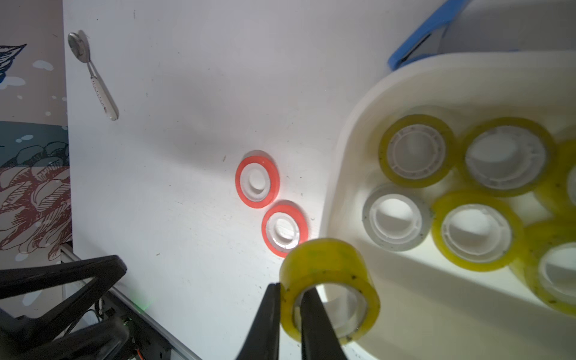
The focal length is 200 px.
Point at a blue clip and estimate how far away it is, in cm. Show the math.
Location: (429, 34)
Edges: (421, 24), (439, 43)
Span in the image = √((439 - 421)² + (43 - 24)²) = 26 px
Physical span ≈ 1.7 cm
Distance from the camera = focal length × physical span / span in the image = 200 × 1.7 / 26 = 13.1 cm
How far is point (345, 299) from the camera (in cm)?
10.0
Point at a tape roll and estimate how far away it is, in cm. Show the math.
Location: (484, 249)
Edges: (477, 191), (477, 271)
Span in the image = 271 - 191 = 80 px
Physical span ≈ 5.1 cm
Distance from the camera = focal length × physical span / span in the image = 200 × 5.1 / 80 = 12.7 cm
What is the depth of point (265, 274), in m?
0.232
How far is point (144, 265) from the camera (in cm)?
33.8
